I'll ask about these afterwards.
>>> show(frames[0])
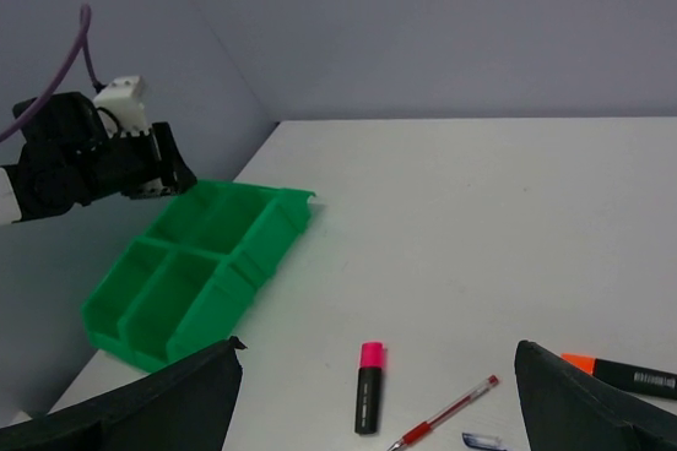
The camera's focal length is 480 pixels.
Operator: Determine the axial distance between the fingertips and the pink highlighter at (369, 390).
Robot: ~17.3 cm
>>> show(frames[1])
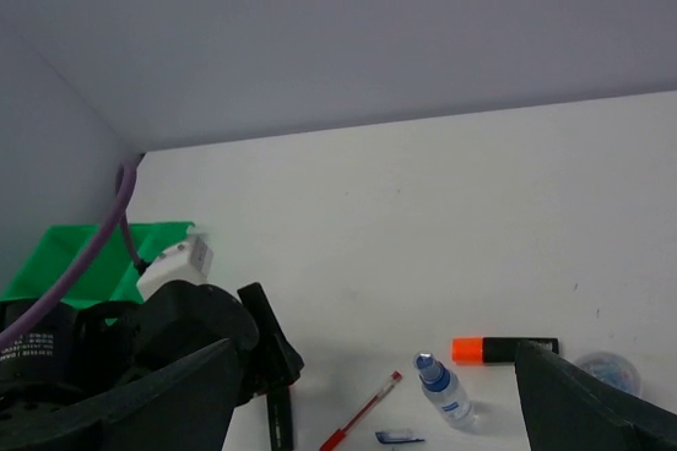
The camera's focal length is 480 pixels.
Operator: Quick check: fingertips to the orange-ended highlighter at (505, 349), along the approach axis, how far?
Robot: ~18.3 cm
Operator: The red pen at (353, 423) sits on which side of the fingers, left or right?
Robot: Left
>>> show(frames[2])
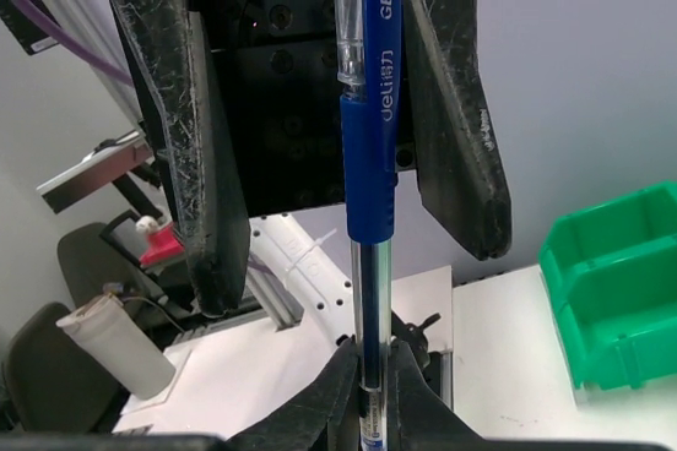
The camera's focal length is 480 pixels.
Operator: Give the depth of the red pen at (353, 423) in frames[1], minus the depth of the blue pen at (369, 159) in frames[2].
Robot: 40.9 cm
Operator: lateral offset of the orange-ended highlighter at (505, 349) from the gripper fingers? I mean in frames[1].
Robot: Right by 11.5 cm
